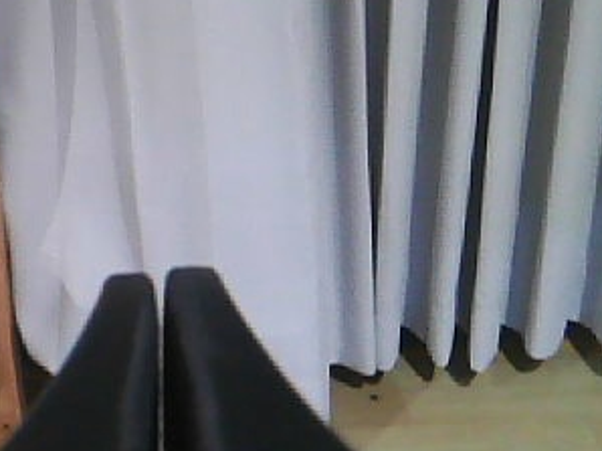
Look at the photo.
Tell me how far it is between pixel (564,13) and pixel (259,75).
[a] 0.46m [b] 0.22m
a
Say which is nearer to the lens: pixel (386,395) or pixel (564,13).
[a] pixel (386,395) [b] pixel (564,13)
b
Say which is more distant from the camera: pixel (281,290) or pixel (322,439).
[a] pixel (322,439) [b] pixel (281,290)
b
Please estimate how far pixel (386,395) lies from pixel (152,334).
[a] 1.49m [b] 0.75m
a
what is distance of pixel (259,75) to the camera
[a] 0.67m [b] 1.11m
b
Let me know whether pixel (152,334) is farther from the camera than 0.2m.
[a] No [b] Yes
a
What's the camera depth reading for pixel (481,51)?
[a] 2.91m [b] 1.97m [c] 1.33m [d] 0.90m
c
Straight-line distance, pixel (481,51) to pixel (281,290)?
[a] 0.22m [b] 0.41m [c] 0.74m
b
